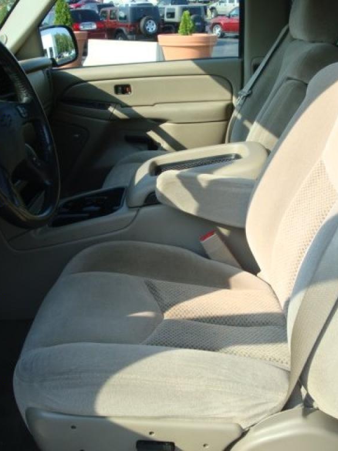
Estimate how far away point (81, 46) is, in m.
3.744
